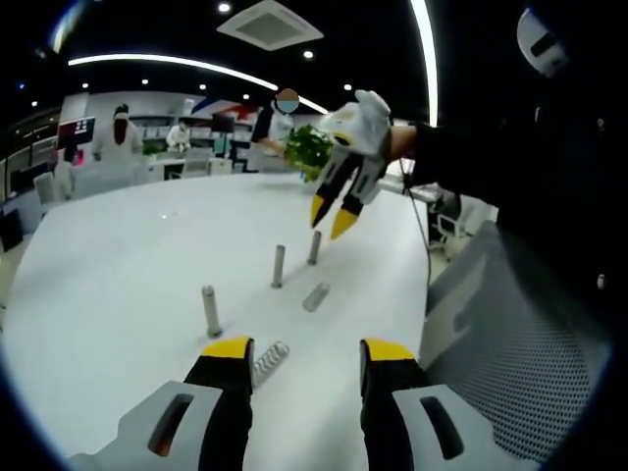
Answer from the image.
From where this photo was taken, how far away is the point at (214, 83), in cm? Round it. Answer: 325 cm
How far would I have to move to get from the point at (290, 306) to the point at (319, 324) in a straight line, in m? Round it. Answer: 0.04 m
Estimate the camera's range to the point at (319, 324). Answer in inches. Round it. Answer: 9 in
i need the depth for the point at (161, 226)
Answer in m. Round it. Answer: 0.38 m
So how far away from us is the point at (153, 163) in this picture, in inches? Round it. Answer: 80 in
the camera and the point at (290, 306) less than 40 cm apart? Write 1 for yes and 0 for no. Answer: 1
